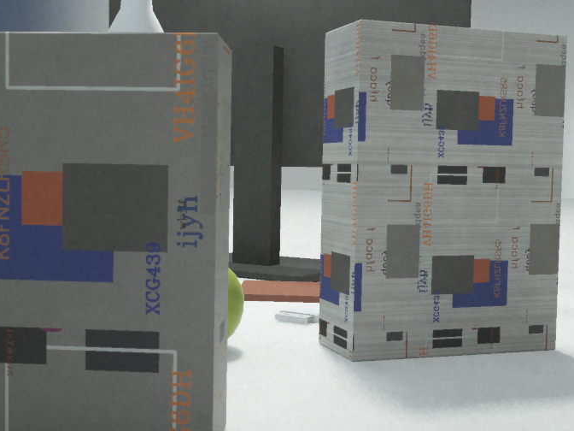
Prompt: Find which of the tile seen at (281, 291) and the box seen at (440, 191) lies farther from the camera.
Response: The tile

Prompt: Out of the spot at pixel (249, 306) and the spot at pixel (369, 304), which one is the farther away?
Response: The spot at pixel (249, 306)

Prompt: Figure out whether the spot at pixel (479, 185) or the spot at pixel (318, 231) is nearer the camera.
Response: The spot at pixel (479, 185)

Prompt: Could you check if the plug seen at (299, 315) is closer to the camera than 95 cm?
Response: Yes

Prompt: the depth at the spot at pixel (189, 345)? (in cm)
Response: 37.0 cm

Prompt: What's the range from the camera to the spot at pixel (499, 384)? (in cm)
Response: 52.2 cm

